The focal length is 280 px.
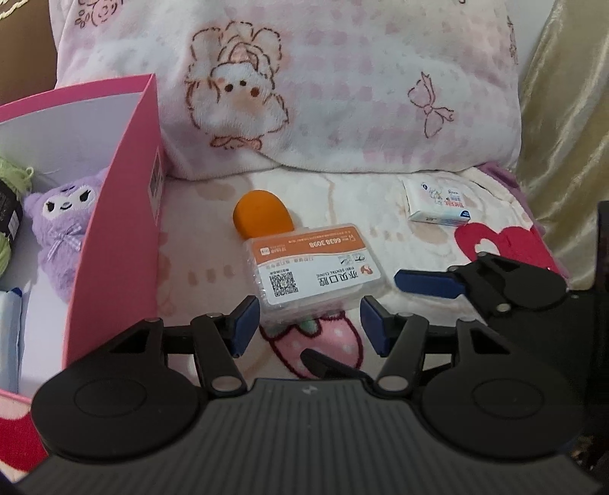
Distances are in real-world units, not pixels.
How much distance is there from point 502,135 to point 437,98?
14.1cm

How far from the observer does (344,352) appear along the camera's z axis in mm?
180

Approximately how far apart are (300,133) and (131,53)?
0.595 feet

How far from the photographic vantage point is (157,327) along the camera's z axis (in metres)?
0.084

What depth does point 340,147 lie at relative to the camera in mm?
280

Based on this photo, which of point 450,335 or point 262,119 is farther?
point 262,119

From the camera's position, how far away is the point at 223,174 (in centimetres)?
25.4

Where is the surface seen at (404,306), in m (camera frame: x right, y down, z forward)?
(0.077, 0.057, 0.212)

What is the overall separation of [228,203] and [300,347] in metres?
0.133

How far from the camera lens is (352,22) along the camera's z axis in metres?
0.228

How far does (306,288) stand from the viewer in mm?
174

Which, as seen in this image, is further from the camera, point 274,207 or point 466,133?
point 466,133

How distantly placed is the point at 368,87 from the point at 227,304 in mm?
239

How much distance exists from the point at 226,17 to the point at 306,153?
0.157m

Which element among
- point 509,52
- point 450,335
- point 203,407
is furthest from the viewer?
point 509,52

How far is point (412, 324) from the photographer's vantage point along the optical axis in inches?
3.65

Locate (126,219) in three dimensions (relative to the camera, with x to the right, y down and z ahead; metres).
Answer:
(-0.088, -0.008, 0.119)

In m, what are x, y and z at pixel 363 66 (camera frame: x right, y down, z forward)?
(0.056, -0.170, 0.247)

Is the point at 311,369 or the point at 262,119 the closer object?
the point at 311,369

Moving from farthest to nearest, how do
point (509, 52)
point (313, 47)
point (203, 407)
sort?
point (509, 52), point (313, 47), point (203, 407)

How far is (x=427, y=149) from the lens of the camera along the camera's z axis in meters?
0.310

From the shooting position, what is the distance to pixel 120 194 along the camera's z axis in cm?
10.9

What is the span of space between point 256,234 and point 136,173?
3.71 inches
